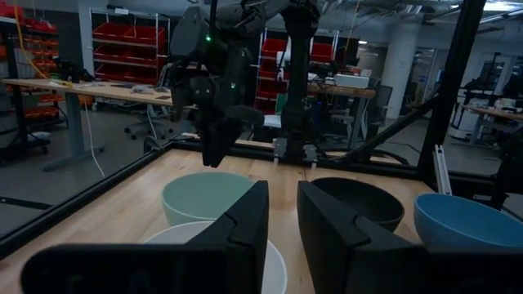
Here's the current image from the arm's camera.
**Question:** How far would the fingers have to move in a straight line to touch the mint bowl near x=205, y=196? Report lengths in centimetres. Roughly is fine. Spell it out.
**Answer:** Thirty-six centimetres.

